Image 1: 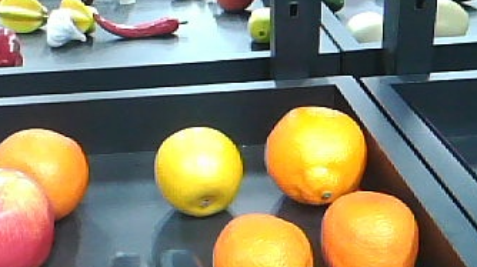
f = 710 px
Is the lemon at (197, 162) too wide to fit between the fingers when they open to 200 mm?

No.

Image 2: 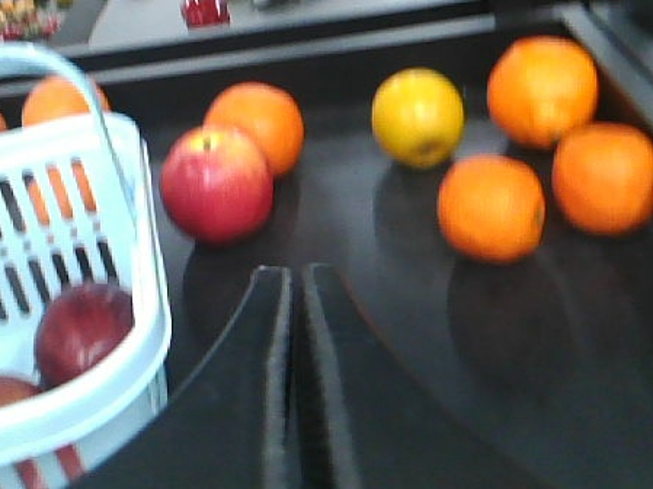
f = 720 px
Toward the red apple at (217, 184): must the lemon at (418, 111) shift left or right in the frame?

left

